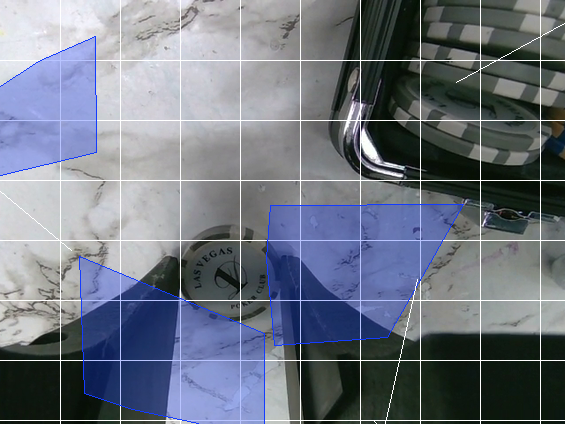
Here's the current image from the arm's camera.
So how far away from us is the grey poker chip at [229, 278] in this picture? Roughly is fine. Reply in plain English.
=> From the viewpoint of this photo, the grey poker chip at [229, 278] is 14 centimetres away.
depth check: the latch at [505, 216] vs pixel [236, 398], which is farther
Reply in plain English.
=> Of the latch at [505, 216] and pixel [236, 398], the one with the larger depth is pixel [236, 398].
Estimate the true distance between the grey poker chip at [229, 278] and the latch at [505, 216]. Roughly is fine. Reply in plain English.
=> The actual distance between the grey poker chip at [229, 278] and the latch at [505, 216] is close to 9 centimetres.
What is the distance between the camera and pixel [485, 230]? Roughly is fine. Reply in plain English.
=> Pixel [485, 230] appears at a camera distance of 15 centimetres.
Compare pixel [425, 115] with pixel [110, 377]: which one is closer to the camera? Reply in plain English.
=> Of pixel [425, 115] and pixel [110, 377], the lower depth value goes to pixel [110, 377].
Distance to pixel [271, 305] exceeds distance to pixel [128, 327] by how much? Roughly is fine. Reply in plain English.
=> Pixel [271, 305] is more remote from the camera than pixel [128, 327] by 8 centimetres.
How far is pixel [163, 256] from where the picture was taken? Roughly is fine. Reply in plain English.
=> In this image, the depth of pixel [163, 256] is roughly 15 centimetres.
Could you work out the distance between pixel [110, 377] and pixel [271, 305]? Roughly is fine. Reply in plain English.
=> Straight-line distance, pixel [110, 377] to pixel [271, 305]: 10 centimetres.
